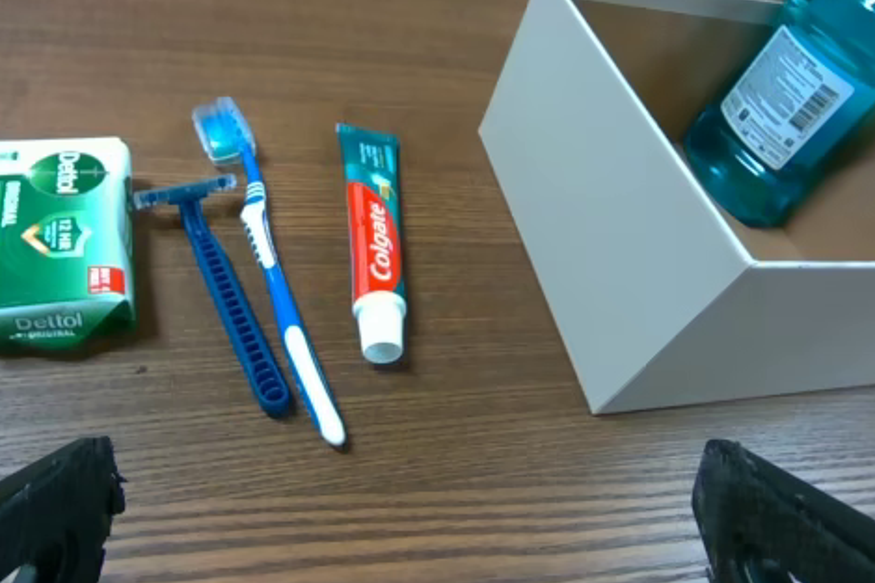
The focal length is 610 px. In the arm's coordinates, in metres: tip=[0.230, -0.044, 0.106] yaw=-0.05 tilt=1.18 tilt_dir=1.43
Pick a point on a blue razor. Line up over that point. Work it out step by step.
Blue razor: at (269, 386)
Where the gripper would land: below the picture
Gap right in the picture ≈ -0.027 m
Gap up in the picture ≈ 0.072 m
Picture right, in the arm's axes = (cos(yaw), sin(yaw)) = (cos(-0.05), sin(-0.05)) = (0.999, -0.050)
Picture up, in the arm's axes = (-sin(yaw), cos(yaw)) = (0.050, 0.999)
Move = gap right · picture right + gap up · picture up = -0.027 · (0.999, -0.050) + 0.072 · (0.050, 0.999) = (-0.023, 0.073) m
Goal = tip + move = (0.230, -0.044) + (-0.023, 0.073) = (0.207, 0.029) m
Length of the move = √((-0.023)² + 0.073²) = 0.077 m
Lined up before the move (within 0.02 m)? 0.077 ≥ 0.02, so no
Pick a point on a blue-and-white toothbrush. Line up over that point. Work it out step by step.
Blue-and-white toothbrush: at (224, 131)
Where the gripper would land: below the picture
Gap right in the picture ≈ -0.070 m
Gap up in the picture ≈ 0.207 m
Picture right, in the arm's axes = (cos(yaw), sin(yaw)) = (cos(-0.05), sin(-0.05)) = (0.999, -0.050)
Picture up, in the arm's axes = (-sin(yaw), cos(yaw)) = (0.050, 0.999)
Move = gap right · picture right + gap up · picture up = -0.070 · (0.999, -0.050) + 0.207 · (0.050, 0.999) = (-0.060, 0.210) m
Goal = tip + move = (0.230, -0.044) + (-0.060, 0.210) = (0.170, 0.166) m
Length of the move = √((-0.060)² + 0.210²) = 0.218 m
Lined up before the move (within 0.02 m)? 0.218 ≥ 0.02, so no
